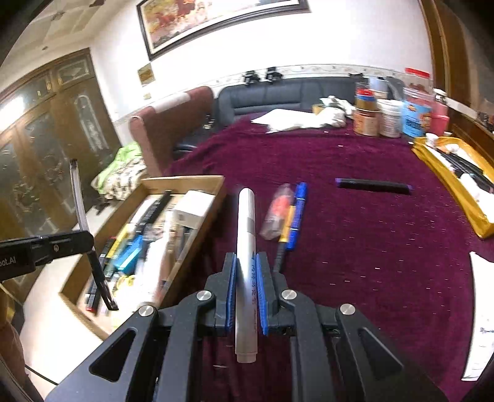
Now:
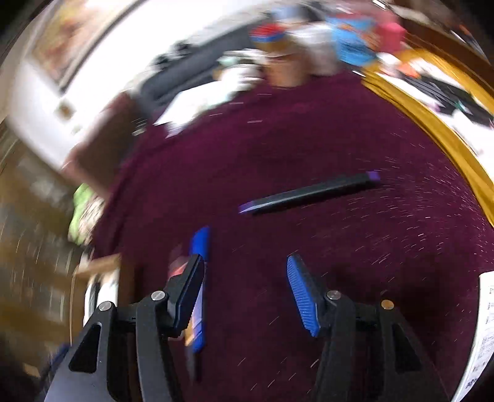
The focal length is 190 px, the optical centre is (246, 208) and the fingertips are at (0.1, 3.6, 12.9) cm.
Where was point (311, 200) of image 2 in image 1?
[374, 189]
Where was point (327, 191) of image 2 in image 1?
[385, 186]
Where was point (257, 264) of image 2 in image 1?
[340, 208]
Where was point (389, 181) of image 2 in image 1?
[417, 195]
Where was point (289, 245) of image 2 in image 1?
[359, 204]
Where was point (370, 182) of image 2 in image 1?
[408, 190]
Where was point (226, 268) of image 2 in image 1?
[318, 205]
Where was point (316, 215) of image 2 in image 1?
[376, 196]
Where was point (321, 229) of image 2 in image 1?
[378, 202]
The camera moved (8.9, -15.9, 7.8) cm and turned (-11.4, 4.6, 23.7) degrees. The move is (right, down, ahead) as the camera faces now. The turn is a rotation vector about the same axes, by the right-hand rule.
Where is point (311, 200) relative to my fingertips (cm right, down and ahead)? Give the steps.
Same point in image 1: (374, 189)
Lens distortion: too large to triangulate
Estimated depth ~ 19.3 cm
Right of the camera ~ 6.9 cm
Down from the camera ~ -0.8 cm
From the fingertips = (right, down, depth) - fingertips = (6.9, -0.8, 19.3) - (0.1, 3.6, 12.9) = (6.8, -4.4, 6.4) cm
Would closing now pinch that exact spot? no
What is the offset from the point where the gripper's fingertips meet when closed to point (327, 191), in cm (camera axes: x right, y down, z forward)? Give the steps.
Same point in image 1: (385, 186)
Lens distortion: too large to triangulate
Estimated depth ~ 17.9 cm
Right of the camera ~ 8.2 cm
Down from the camera ~ -1.6 cm
From the fingertips = (right, down, depth) - fingertips = (8.2, -1.6, 17.9) - (0.1, 3.6, 12.9) = (8.1, -5.2, 5.0) cm
Would closing now pinch that exact spot? no
